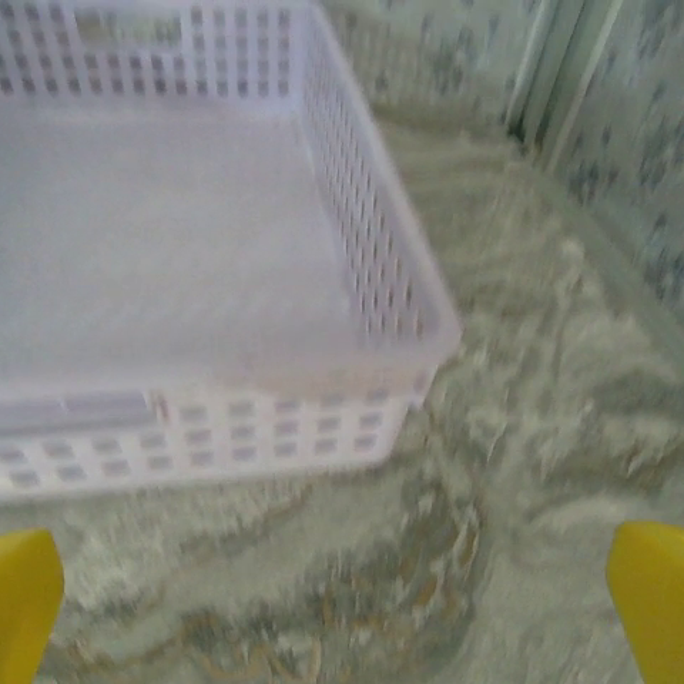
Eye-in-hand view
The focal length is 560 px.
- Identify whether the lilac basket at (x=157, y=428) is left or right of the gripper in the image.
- Left
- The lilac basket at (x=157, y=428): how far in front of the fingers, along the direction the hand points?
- 7.7cm
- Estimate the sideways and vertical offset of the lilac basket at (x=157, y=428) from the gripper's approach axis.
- Left: 5.5cm, down: 2.7cm
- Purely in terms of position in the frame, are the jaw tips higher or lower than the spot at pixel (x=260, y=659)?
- Higher
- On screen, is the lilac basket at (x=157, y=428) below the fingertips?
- No
